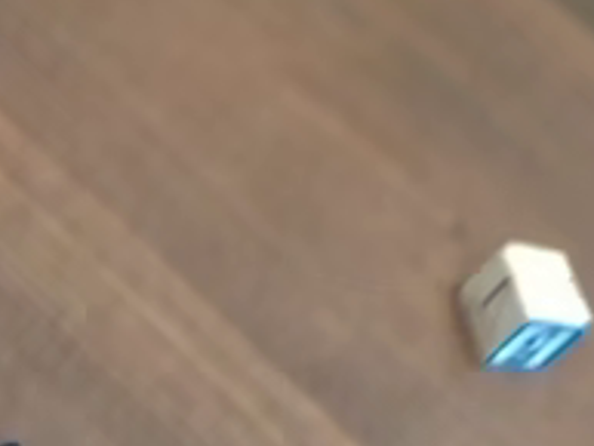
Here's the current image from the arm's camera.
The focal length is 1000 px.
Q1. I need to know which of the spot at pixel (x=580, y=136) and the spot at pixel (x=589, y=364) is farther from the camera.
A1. The more distant is the spot at pixel (x=580, y=136).

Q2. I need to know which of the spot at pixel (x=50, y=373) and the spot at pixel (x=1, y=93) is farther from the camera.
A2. The more distant is the spot at pixel (x=1, y=93).

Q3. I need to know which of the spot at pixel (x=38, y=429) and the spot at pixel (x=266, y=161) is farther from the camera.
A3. The more distant is the spot at pixel (x=266, y=161).

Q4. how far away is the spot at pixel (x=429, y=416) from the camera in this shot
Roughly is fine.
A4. About 0.32 metres.

